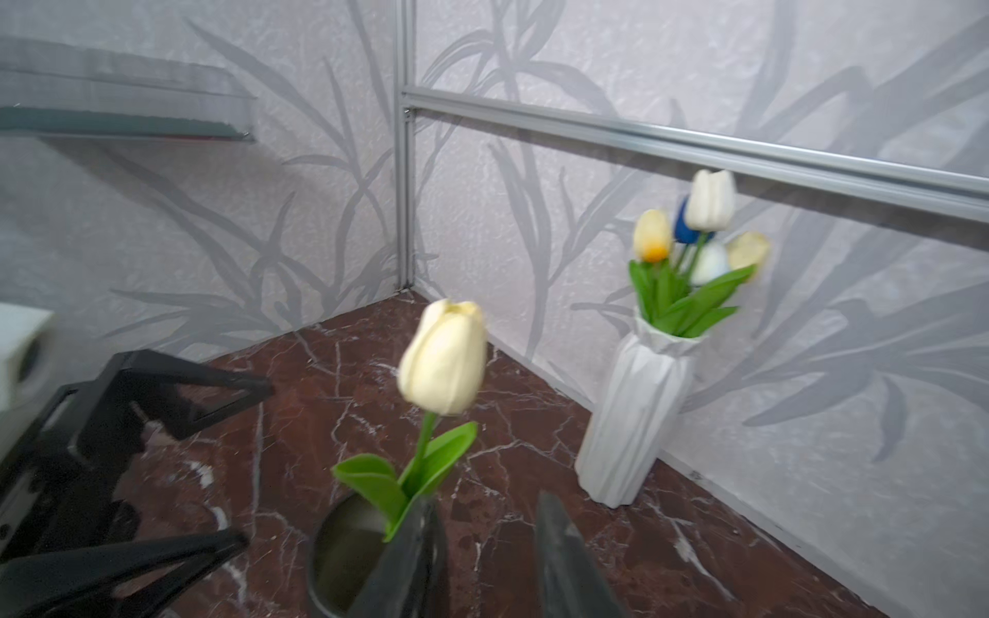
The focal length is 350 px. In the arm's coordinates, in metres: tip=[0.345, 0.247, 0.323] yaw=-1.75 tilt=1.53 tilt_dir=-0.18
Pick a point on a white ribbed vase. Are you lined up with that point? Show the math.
White ribbed vase: pixel (637, 417)
Going straight down, the gripper lands: below the image
Offset right in the image: about 0.184 m
Offset up in the image: about 0.210 m
Image right, in the arm's axes = (cos(yaw), sin(yaw)) = (cos(-1.75), sin(-1.75)) = (-0.178, -0.984)
Image up, in the arm's axes = (-sin(yaw), cos(yaw)) = (0.984, -0.178)
Move = offset right * image right + offset up * image up = 0.184 * (-0.178, -0.984) + 0.210 * (0.984, -0.178) = (0.174, -0.218) m
New position = tip + move = (0.345, 0.247) + (0.174, -0.218) = (0.519, 0.029) m
Distance to move = sqrt(0.174^2 + (-0.218)^2) = 0.279 m
Lined up (within 0.02 m)? 0.279 >= 0.02, so no
